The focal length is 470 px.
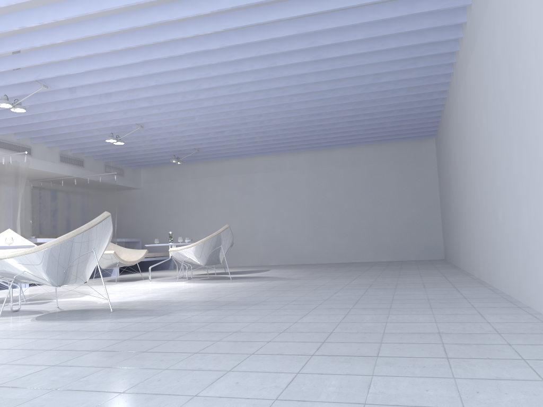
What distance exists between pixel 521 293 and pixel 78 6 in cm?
405

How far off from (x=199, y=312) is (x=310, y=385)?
188cm

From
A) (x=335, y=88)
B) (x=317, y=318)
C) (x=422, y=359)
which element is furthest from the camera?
(x=335, y=88)

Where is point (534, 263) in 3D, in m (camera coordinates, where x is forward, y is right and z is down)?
(2.64, 1.48, 0.33)

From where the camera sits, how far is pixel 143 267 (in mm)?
11121

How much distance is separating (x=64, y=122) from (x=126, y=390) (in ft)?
22.1

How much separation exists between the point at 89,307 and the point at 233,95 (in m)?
3.70

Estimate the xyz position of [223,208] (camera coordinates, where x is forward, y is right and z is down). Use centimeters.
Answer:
(1111, -113, 11)

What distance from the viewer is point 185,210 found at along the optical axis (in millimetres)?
11387

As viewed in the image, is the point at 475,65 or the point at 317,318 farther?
the point at 475,65

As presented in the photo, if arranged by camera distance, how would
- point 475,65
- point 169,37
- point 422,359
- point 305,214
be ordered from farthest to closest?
point 305,214
point 169,37
point 475,65
point 422,359

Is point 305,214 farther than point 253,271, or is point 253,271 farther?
point 305,214

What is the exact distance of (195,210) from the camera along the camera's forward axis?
11307mm

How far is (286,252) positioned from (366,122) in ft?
12.4

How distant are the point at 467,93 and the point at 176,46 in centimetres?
300

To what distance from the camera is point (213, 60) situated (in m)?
5.14

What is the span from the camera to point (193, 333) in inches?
96.4

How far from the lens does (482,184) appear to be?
4.24 meters

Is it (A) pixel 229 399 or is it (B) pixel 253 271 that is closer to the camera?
(A) pixel 229 399

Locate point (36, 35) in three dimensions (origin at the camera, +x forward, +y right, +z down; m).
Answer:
(4.52, -2.26, -1.61)

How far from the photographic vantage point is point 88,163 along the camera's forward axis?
32.3 feet

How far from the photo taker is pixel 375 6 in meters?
4.32

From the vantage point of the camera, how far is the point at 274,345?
6.79ft
